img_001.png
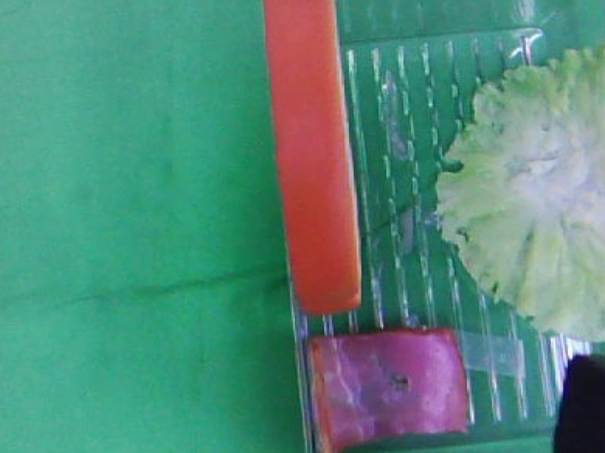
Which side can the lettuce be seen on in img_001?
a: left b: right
b
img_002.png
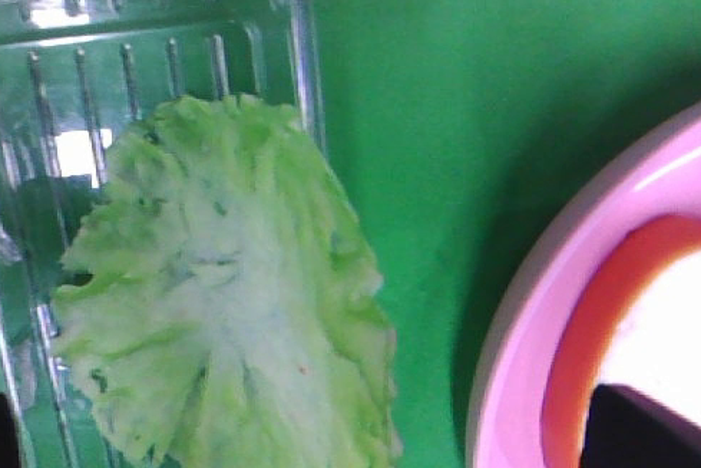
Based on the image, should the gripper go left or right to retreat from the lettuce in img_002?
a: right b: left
a
